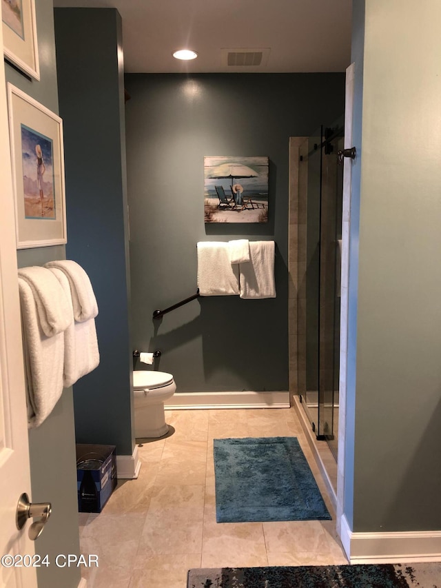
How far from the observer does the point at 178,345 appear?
3.88 m

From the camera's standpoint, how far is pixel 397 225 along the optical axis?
1996 mm

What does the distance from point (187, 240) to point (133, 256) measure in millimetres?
430

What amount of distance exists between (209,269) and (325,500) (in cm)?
179

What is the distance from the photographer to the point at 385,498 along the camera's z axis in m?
2.13

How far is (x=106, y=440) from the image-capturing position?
2.89 metres

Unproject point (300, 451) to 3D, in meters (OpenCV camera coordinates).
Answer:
(0.52, 1.02, 3.21)

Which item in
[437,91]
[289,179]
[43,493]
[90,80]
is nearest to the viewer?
[43,493]

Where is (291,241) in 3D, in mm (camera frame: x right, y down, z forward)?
(542, -402, 3795)

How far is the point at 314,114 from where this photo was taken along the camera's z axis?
145 inches

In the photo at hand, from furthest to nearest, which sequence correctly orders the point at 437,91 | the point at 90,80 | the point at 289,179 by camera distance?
the point at 289,179 → the point at 90,80 → the point at 437,91

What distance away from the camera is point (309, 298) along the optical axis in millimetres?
3566

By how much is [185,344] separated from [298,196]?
56.7 inches

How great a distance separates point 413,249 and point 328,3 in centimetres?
144

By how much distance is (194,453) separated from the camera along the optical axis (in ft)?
10.5

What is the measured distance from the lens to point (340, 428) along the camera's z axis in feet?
7.52

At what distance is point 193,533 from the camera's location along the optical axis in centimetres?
236

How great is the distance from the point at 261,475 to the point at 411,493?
38.7 inches

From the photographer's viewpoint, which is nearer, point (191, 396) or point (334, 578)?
point (334, 578)

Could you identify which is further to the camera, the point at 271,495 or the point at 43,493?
the point at 271,495

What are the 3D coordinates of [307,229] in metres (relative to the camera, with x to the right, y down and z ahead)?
(0.64, -0.47, 3.62)

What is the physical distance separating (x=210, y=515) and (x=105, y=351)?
3.46ft

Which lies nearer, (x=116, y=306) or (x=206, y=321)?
(x=116, y=306)
